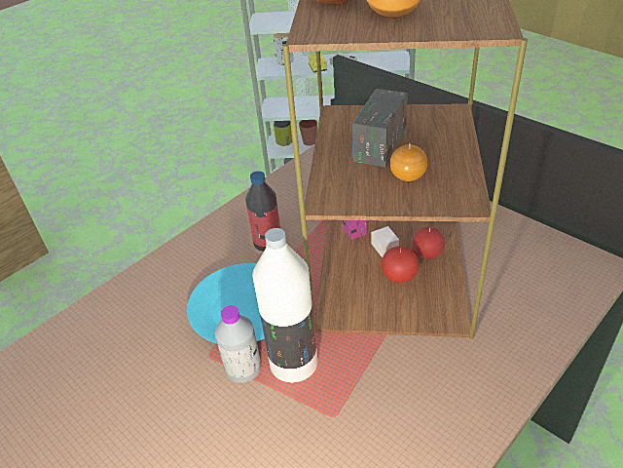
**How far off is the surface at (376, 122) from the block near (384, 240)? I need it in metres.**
approx. 0.33m

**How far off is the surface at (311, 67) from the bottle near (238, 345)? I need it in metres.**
approx. 1.58m

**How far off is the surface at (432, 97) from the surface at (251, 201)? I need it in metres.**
approx. 0.50m

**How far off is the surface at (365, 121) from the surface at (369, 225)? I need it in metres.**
approx. 0.39m

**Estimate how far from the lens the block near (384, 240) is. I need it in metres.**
approx. 1.24m

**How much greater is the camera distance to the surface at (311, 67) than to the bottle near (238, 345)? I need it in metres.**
approx. 1.33m

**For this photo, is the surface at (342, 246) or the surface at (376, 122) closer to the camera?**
the surface at (376, 122)

